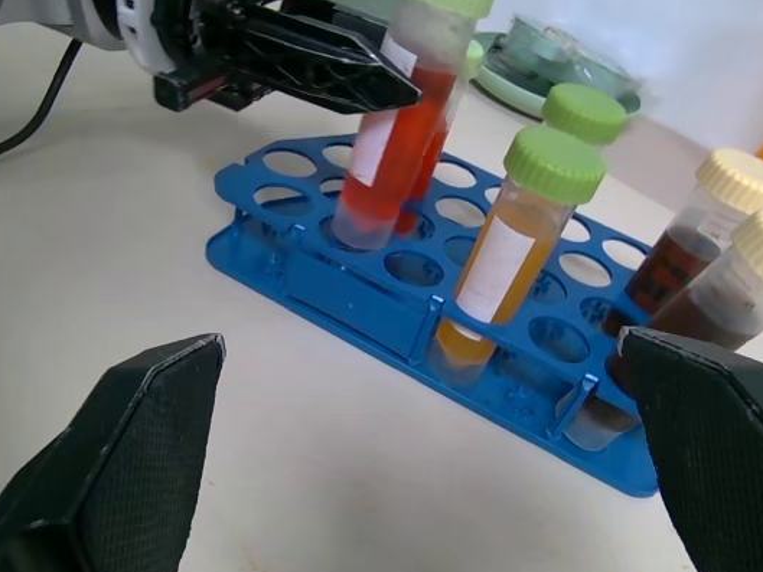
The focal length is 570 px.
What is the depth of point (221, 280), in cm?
28.4
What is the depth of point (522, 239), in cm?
20.4
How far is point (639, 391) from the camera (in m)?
0.094
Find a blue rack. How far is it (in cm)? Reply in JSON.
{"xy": [384, 301], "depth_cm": 24.8}
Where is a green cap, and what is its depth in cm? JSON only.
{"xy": [547, 162], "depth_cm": 18.7}
